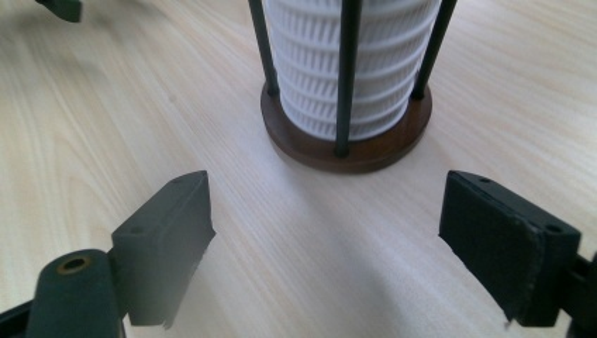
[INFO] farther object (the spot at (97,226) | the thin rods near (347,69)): The spot at (97,226)
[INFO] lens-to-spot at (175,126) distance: 20.2cm
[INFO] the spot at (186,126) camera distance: 20.2cm
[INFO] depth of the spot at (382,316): 13.9cm
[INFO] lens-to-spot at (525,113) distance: 19.0cm
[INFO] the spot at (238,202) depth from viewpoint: 17.2cm
